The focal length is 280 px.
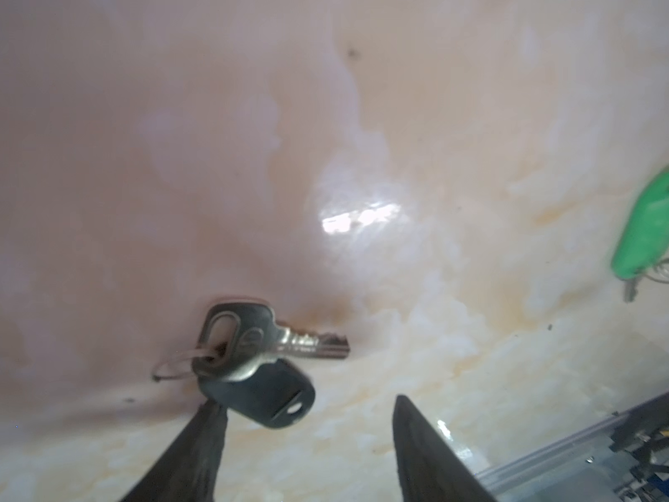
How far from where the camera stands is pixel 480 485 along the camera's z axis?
0.209 ft

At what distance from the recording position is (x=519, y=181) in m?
0.091

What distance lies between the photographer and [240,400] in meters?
0.087

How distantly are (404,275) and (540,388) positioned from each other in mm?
162

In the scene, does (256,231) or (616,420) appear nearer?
(256,231)

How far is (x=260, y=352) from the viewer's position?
8.2cm

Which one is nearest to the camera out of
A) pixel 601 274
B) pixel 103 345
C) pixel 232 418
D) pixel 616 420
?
pixel 103 345

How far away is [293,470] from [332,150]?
0.463 ft

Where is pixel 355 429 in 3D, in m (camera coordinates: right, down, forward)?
(0.009, 0.079, 0.135)

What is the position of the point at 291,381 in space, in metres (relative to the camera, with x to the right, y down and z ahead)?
(-0.015, 0.041, 0.094)

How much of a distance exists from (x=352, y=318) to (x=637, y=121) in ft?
0.343

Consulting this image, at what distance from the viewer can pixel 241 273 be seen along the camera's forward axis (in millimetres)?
70

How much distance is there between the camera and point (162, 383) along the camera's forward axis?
0.078m

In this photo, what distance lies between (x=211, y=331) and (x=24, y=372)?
4.5 centimetres

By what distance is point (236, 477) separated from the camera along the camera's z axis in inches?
4.71

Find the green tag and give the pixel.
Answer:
(654, 222)

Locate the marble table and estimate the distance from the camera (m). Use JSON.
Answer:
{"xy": [480, 109], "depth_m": 0.073}

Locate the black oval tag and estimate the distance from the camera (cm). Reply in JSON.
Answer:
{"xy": [263, 395], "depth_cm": 9.1}

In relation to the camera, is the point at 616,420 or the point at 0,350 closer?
the point at 0,350

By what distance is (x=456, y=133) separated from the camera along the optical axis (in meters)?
0.074
